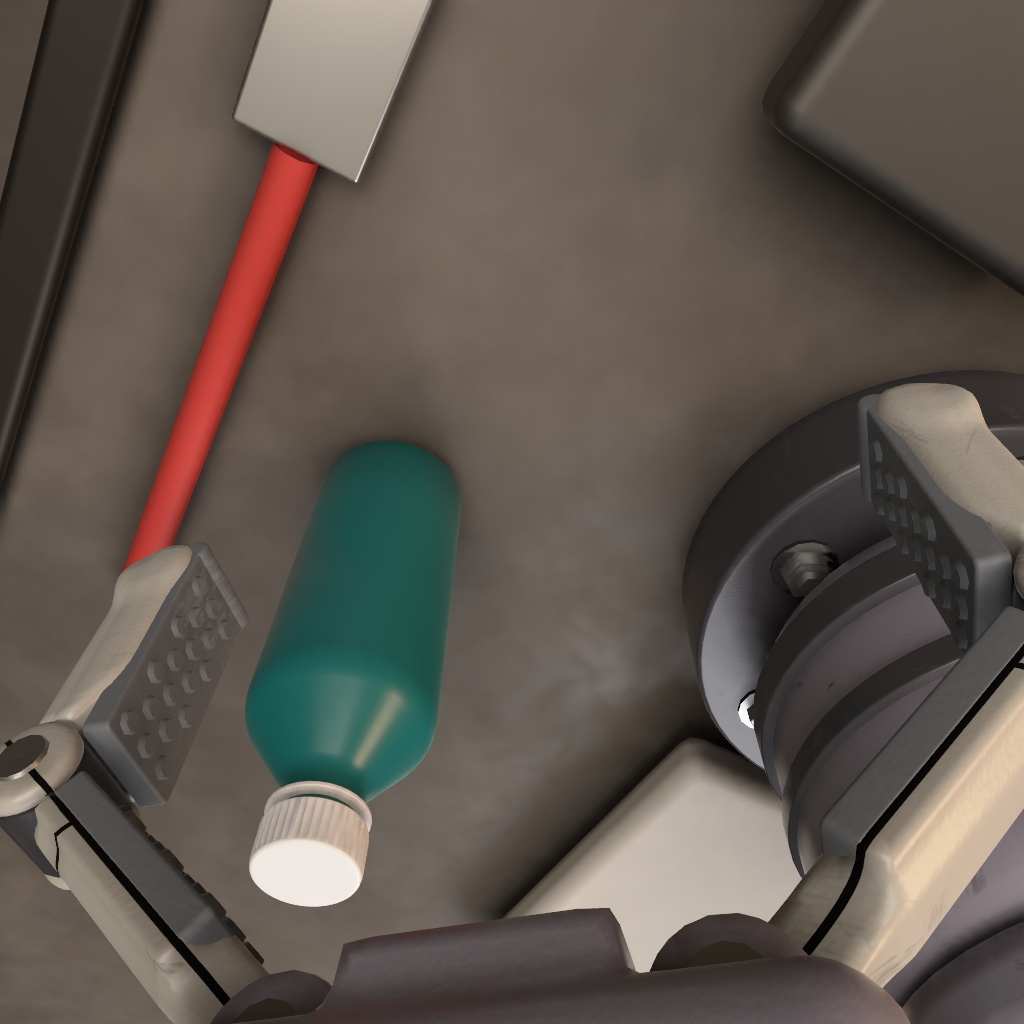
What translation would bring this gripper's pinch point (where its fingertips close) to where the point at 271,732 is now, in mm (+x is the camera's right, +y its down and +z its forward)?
(-72, 64, 133)

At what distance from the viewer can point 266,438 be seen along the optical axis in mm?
372

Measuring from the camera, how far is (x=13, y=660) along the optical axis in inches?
17.59

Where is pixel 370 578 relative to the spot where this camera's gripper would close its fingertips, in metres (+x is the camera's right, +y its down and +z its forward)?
(-0.048, 0.022, 0.165)

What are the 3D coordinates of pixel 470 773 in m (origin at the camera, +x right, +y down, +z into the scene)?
(-0.023, 0.142, 0.489)

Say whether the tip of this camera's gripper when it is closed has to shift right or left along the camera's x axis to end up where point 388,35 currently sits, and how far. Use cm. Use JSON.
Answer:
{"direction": "left", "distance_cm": 4.0}

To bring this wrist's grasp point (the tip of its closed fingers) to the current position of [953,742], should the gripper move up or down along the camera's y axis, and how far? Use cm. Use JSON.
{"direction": "down", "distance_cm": 1.9}

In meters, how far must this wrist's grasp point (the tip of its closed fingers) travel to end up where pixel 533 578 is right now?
0.284

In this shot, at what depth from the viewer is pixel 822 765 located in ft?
0.950

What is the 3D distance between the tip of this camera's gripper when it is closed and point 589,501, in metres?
0.259

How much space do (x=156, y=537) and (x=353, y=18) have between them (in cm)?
22.0

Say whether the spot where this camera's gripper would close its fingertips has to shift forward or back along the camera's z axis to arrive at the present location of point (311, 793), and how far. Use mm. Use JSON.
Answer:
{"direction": "forward", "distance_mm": 115}

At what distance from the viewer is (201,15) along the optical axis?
285 mm

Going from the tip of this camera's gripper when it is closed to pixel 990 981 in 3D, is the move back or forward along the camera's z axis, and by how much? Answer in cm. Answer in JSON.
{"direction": "forward", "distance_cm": 8.6}

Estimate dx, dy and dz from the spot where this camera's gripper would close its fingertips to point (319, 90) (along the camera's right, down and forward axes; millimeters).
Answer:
(-63, -134, 156)

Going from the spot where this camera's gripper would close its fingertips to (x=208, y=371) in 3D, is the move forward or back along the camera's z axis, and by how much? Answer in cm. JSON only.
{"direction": "forward", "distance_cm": 20.8}

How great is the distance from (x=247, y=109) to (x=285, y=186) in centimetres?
2.5

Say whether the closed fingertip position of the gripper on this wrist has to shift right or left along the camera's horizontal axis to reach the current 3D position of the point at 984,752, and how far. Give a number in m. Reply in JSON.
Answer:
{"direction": "right", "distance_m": 0.036}

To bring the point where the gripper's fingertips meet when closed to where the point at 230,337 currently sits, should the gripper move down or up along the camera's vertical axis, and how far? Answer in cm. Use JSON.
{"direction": "up", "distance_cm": 6.4}
